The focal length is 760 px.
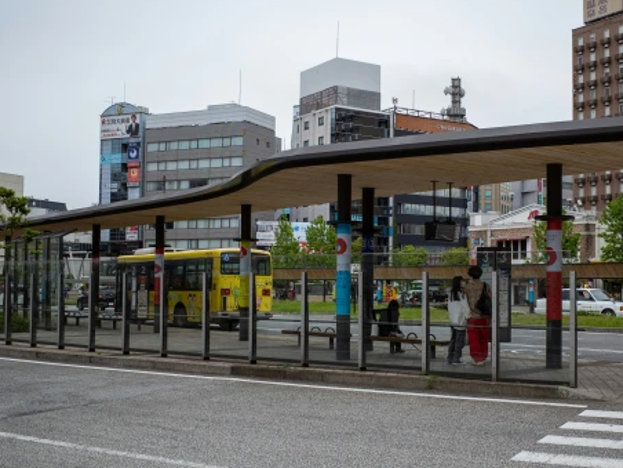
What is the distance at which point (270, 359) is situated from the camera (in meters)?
16.5

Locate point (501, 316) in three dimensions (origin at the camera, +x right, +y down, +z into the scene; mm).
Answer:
(3257, 1423, 12819)

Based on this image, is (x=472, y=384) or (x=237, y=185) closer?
(x=472, y=384)

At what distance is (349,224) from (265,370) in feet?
12.1

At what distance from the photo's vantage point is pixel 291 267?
712 inches

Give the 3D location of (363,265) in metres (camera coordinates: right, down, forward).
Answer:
(1.03, 0.63, 15.10)

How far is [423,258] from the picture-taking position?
14156 millimetres

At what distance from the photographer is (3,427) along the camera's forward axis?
10289 mm

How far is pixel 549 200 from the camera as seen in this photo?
15.0m

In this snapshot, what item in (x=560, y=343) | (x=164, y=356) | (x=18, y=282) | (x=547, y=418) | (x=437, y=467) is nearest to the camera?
(x=437, y=467)

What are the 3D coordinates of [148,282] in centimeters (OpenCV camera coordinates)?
(-420, 126, 2040)

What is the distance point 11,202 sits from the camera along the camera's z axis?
104 ft

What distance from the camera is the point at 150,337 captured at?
62.7 feet

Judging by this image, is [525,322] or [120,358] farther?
[120,358]

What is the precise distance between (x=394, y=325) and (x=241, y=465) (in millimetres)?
7328

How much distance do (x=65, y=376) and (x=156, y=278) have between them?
5446 mm

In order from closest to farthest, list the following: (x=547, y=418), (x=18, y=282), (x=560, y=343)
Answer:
(x=547, y=418) < (x=560, y=343) < (x=18, y=282)

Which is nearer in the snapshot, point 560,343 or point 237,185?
point 560,343

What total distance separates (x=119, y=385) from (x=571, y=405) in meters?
8.07

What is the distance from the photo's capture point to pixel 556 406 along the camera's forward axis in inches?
437

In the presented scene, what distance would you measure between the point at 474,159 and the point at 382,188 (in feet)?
17.1

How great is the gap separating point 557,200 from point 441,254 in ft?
10.2

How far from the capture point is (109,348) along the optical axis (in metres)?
20.1
